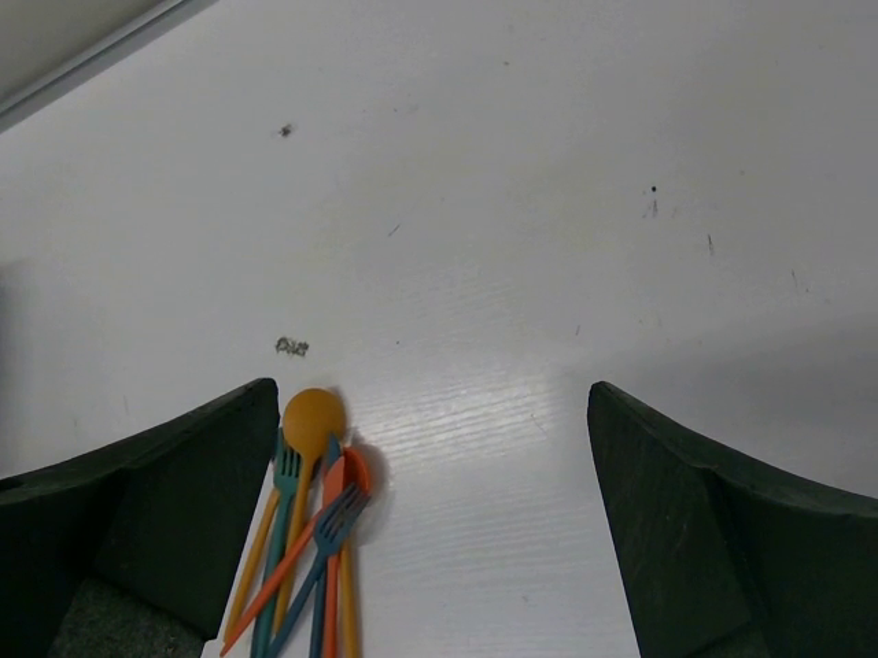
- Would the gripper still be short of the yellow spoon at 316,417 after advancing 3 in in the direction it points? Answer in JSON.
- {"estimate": true}
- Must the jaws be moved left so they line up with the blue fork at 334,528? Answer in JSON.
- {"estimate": true}
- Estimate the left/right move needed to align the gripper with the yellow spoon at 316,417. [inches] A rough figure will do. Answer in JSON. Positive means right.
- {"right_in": -3}
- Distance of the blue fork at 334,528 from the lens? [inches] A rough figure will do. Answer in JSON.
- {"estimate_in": 13}
